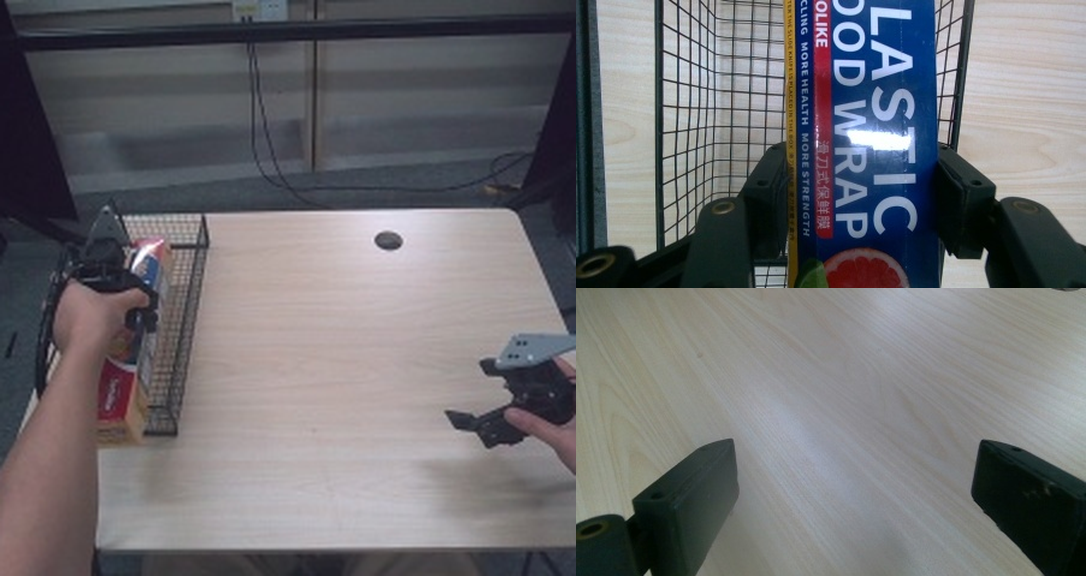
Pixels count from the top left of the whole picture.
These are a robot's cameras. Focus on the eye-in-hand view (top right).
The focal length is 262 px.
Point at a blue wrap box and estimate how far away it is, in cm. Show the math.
Position in the image: (871, 137)
Edges: (788, 145), (936, 142)
Apparent size = √((936 − 788)² + (145 − 142)²) = 148 px
Real size ≈ 4.7 cm
Depth = focal length × real size / apparent size = 262 × 4.7 / 148 = 8.3 cm
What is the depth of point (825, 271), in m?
0.076
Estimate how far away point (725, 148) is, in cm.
20.2
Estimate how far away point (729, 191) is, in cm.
20.5
